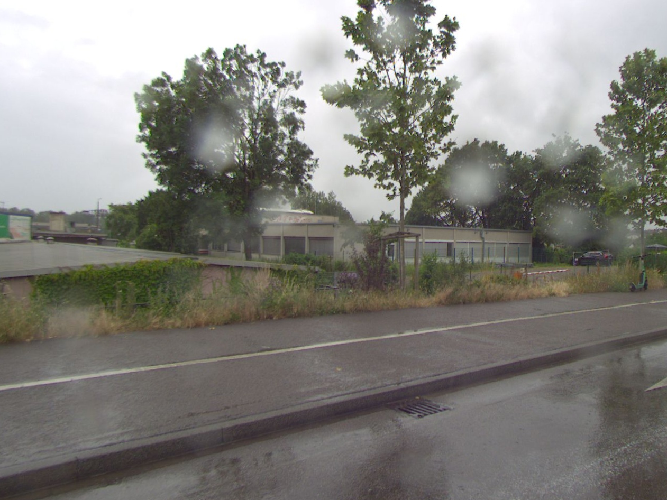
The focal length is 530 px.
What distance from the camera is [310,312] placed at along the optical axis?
9.70 metres

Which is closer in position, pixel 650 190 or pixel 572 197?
pixel 650 190

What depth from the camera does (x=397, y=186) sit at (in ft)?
43.7

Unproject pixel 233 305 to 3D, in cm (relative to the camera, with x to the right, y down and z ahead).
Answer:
(-166, 89, 904)

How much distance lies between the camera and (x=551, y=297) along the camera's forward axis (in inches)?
523

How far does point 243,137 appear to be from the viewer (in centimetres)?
4084

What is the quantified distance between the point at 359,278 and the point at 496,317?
342 centimetres

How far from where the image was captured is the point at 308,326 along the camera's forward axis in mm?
8394

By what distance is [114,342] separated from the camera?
7.04 meters

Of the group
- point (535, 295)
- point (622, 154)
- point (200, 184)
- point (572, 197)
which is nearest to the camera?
point (535, 295)

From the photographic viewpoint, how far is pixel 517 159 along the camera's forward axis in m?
68.4

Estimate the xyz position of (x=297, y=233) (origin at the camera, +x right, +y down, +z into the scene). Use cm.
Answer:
(-355, -157, 5273)

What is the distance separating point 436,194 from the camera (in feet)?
247

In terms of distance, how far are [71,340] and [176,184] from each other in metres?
26.6

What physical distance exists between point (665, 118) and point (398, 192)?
1265 centimetres

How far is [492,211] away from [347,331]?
67189 millimetres

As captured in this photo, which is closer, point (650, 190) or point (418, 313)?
point (418, 313)

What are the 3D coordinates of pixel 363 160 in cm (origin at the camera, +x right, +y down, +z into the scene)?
(70, -201, 1223)

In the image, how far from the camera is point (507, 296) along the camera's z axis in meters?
12.8

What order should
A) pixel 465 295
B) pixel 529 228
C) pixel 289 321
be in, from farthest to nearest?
pixel 529 228
pixel 465 295
pixel 289 321

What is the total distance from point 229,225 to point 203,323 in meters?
28.1

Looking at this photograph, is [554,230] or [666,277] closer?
[666,277]

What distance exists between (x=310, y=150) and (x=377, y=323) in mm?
29693
